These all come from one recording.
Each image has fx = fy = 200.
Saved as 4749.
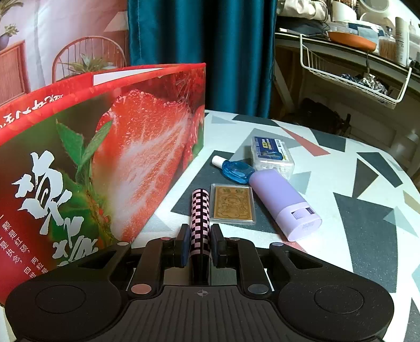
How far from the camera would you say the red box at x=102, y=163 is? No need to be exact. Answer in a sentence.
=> The depth of the red box at x=102, y=163 is 108 mm.
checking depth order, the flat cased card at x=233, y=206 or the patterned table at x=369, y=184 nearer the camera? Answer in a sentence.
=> Between the flat cased card at x=233, y=206 and the patterned table at x=369, y=184, the one closer to the camera is the flat cased card.
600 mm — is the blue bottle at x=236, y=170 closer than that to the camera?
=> yes
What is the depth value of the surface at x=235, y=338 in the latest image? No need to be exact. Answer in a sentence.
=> The depth of the surface at x=235, y=338 in the latest image is 35 mm.
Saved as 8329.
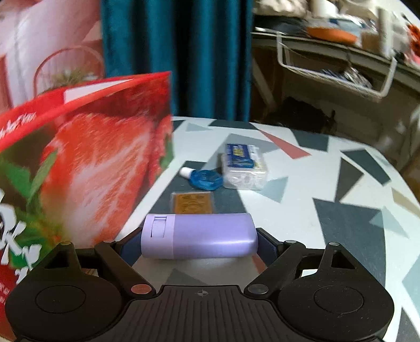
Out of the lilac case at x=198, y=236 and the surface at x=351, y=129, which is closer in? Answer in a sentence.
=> Between the lilac case at x=198, y=236 and the surface at x=351, y=129, the lens is nearest to the lilac case at x=198, y=236.
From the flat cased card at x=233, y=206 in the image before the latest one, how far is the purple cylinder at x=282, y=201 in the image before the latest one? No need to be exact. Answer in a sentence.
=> Going straight from the flat cased card at x=233, y=206 in the image before the latest one to the purple cylinder at x=282, y=201 in the image before the latest one covers 52 mm.
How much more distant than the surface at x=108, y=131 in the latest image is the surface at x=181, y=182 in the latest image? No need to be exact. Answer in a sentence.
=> Relative to the surface at x=108, y=131 in the latest image, the surface at x=181, y=182 in the latest image is further back by 110 mm.
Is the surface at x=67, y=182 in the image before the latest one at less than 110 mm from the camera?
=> yes
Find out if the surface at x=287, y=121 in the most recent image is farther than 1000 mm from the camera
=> no
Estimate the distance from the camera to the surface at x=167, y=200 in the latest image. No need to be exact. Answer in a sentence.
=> The image puts the surface at x=167, y=200 in the latest image at a depth of 221 mm.
